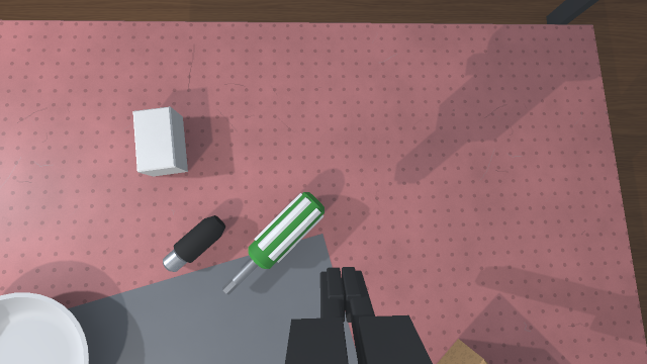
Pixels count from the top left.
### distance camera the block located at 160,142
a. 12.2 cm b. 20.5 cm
b

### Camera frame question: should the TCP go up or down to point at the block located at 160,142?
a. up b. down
a

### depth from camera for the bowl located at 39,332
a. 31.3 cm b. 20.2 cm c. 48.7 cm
b

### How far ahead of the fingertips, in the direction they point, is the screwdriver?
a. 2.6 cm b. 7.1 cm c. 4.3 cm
c

